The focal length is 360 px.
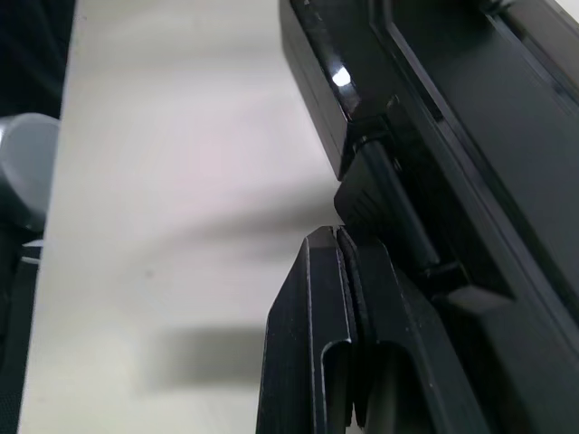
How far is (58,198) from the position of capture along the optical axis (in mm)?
119

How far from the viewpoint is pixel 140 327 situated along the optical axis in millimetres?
100

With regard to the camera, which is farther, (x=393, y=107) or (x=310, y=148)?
(x=310, y=148)

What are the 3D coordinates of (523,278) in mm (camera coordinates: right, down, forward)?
(43, 11, 63)

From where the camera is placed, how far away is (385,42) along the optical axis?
0.091 meters

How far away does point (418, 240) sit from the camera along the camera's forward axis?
73 mm

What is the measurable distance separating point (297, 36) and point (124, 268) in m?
0.085

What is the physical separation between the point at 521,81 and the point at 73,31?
0.172 m

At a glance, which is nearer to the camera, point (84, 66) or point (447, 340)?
point (447, 340)

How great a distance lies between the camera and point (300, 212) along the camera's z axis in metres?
0.111

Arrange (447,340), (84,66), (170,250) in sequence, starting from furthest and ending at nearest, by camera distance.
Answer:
(84,66), (170,250), (447,340)

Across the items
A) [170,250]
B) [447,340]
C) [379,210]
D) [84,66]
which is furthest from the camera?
[84,66]

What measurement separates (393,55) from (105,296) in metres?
0.103

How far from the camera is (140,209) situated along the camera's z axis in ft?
0.379

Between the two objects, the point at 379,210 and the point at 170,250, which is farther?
the point at 170,250

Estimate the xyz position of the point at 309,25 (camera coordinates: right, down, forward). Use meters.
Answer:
(0.007, -0.052, 0.096)

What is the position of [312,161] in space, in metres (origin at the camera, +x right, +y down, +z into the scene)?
(0.009, -0.018, 0.118)

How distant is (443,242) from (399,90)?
3.7 cm

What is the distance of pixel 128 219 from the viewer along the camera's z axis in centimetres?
11.4

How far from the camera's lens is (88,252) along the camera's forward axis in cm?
11.0

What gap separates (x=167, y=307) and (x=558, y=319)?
91mm

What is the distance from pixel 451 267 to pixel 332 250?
24mm

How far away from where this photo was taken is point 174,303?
4.03 inches
